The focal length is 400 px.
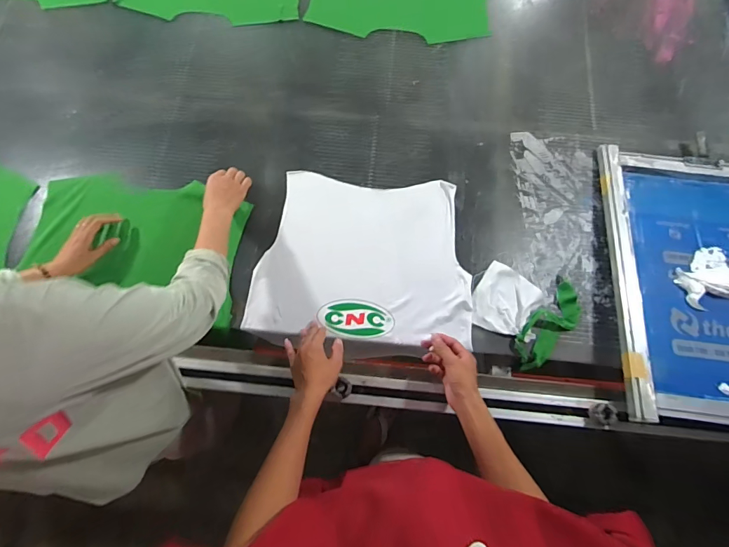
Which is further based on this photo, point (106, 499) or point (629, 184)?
point (629, 184)

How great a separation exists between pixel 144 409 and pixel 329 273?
0.406 meters

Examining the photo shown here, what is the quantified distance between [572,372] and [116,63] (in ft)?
5.518

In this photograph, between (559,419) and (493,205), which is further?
(493,205)

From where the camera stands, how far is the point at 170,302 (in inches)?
21.71

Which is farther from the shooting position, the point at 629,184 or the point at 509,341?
the point at 629,184

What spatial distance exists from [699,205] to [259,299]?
3.242ft

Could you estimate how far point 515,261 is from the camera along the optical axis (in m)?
0.854

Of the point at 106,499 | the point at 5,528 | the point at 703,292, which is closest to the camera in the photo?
the point at 106,499

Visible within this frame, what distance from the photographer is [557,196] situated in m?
0.906

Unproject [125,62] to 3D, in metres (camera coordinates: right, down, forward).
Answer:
(-0.604, -0.533, 1.008)

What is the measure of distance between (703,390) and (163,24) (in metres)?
1.488

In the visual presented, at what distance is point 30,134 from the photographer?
90.3 centimetres

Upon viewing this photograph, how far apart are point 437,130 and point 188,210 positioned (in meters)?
0.587

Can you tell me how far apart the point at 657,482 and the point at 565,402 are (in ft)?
4.678

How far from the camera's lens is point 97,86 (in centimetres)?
98.3

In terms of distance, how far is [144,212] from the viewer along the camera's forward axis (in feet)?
2.797

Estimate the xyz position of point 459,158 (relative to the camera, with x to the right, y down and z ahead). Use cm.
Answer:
(21.7, -26.2, 91.1)

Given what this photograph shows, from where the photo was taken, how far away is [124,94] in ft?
3.186

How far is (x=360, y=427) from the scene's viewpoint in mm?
1387

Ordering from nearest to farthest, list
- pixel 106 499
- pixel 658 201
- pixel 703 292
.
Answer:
pixel 106 499 < pixel 703 292 < pixel 658 201

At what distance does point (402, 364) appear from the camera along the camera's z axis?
2.605ft

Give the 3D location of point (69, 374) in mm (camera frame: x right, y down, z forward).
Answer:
(-309, 105, 416)
